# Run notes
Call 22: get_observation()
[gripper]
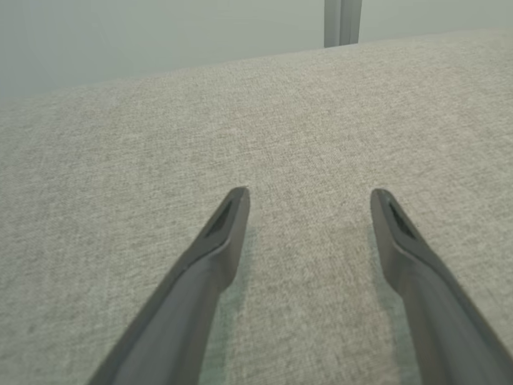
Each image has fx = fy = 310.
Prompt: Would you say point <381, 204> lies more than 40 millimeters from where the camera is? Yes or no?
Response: yes

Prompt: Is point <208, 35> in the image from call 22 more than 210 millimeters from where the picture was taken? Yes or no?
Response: yes

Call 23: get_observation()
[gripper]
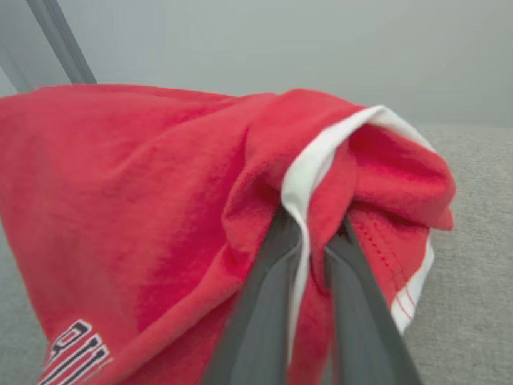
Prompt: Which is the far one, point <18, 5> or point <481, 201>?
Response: My answer is point <18, 5>.

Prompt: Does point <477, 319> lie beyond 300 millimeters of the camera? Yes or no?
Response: no

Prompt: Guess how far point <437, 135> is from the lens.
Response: Roughly 237 millimeters from the viewpoint.

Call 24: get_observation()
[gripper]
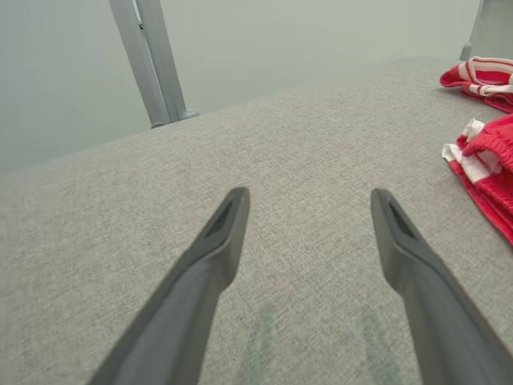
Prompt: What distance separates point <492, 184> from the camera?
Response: Close to 177 millimeters.

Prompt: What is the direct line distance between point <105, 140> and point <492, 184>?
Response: 600 millimeters or so.

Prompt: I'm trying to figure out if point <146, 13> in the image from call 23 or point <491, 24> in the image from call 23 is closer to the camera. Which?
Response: It's point <491, 24> in the image from call 23.

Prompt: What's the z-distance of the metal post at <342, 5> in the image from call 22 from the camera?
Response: Its depth is about 515 millimeters.

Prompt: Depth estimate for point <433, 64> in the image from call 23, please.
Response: That's 454 millimeters.

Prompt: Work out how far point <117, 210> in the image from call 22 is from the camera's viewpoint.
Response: Its depth is about 133 millimeters.

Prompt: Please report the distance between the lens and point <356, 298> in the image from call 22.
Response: Somewhere near 92 millimeters.

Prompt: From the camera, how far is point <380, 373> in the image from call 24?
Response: 118 millimeters, roughly.

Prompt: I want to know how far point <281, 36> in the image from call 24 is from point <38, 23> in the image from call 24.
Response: roughly 419 millimeters

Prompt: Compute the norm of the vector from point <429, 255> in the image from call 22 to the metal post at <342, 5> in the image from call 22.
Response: ~575 millimeters

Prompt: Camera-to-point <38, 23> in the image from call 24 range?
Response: Around 459 millimeters.

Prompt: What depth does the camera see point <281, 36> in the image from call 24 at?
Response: 641 millimeters, roughly.

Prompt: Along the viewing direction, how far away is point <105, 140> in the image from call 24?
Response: 590 millimeters or so.

